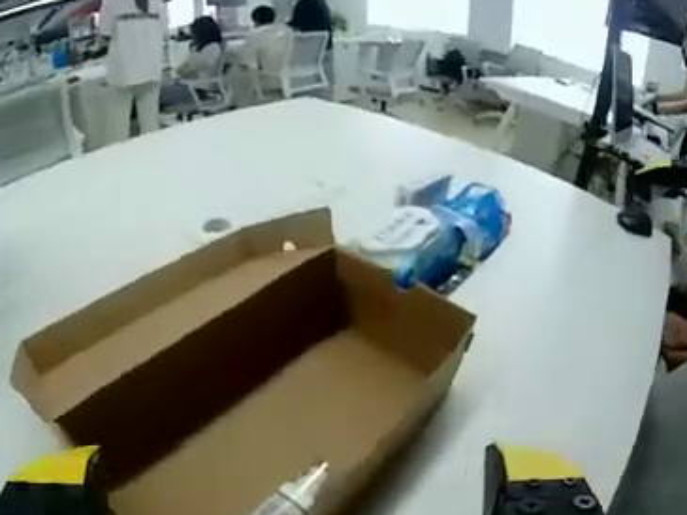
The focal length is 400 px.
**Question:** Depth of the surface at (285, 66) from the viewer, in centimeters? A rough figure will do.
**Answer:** About 289 cm.

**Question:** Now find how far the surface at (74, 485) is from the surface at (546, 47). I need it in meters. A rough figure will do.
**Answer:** About 5.28 m.

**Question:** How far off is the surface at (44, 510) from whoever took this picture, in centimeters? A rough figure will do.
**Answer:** About 6 cm.

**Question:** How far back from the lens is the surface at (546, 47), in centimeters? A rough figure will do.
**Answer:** About 388 cm.

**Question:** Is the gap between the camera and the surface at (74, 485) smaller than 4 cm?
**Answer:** No.

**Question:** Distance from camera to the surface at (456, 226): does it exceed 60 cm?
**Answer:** No.

